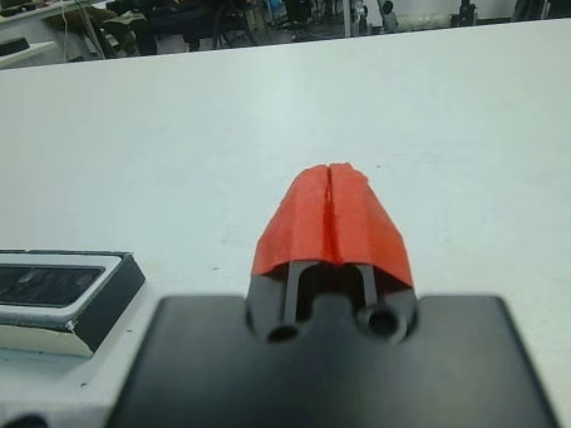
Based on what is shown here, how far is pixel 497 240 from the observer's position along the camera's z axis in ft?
0.620

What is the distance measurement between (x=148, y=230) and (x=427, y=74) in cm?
34.3

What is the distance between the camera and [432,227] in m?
0.207

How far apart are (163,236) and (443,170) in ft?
0.634

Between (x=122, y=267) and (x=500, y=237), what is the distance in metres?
0.198

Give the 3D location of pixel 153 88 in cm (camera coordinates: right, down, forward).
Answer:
(-18.3, -17.6, 54.5)

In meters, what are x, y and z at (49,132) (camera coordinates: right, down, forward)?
(-0.270, -0.094, 0.461)

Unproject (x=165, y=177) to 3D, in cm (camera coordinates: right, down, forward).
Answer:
(-9.7, -3.0, 31.9)

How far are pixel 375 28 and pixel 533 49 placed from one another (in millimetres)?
2494

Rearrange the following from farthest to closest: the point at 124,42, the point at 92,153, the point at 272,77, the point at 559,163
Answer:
the point at 124,42 > the point at 272,77 > the point at 92,153 > the point at 559,163

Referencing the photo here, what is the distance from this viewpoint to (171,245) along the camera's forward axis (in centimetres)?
24.0

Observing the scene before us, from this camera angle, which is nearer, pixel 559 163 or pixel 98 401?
pixel 98 401

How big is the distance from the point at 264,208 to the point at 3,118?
47.7cm

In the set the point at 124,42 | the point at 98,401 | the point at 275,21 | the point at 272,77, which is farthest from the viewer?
the point at 275,21

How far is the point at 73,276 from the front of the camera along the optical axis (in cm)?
19.9

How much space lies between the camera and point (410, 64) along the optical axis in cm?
45.6

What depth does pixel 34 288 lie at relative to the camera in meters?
0.198

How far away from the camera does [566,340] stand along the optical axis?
0.138m

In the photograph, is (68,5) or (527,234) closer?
(527,234)

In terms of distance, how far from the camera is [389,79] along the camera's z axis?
1.385ft

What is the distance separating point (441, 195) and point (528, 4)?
254.1 cm

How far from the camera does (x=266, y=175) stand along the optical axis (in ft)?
0.952

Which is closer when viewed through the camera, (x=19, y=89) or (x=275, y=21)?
(x=19, y=89)
